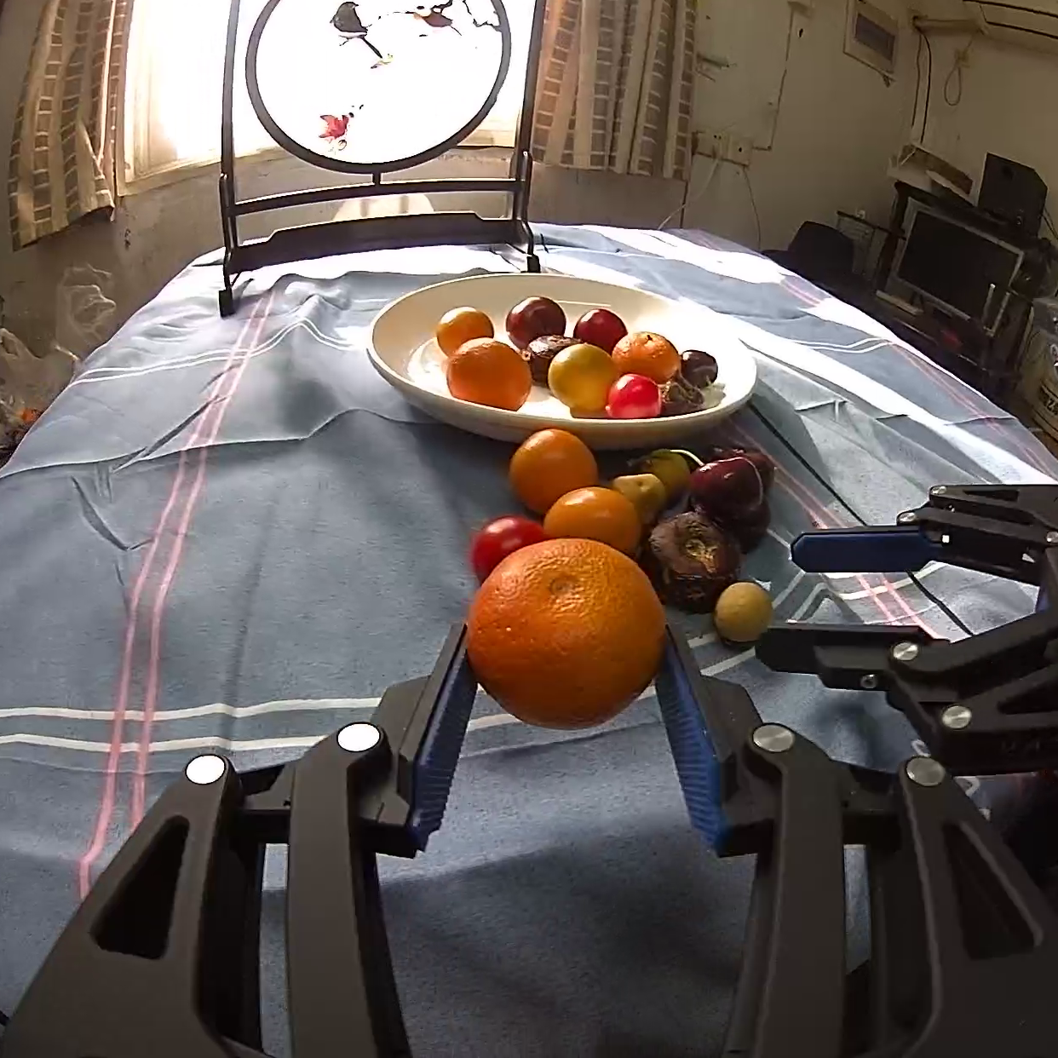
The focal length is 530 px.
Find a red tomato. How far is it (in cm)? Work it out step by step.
Position in the image: (501, 537)
Edges: (471, 561), (533, 520)
Size in pixels = √((533 − 471)² + (561 − 520)²) = 74 px
Real size ≈ 2.7 cm
Depth = focal length × real size / size in pixels = 530 × 2.7 / 74 = 19.3 cm
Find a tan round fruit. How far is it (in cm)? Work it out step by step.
Position in the image: (581, 375)
Edges: (551, 365), (608, 389)
Size in pixels = √((608 − 551)² + (389 − 365)²) = 62 px
Real size ≈ 3.4 cm
Depth = focal length × real size / size in pixels = 530 × 3.4 / 62 = 29.1 cm
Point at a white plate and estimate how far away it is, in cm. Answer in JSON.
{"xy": [401, 348], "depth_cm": 32.3}
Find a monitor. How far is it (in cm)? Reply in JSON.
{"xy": [951, 263], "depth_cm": 116.0}
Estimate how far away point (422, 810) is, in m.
0.068
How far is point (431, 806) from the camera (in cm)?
7.3
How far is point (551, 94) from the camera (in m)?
0.907
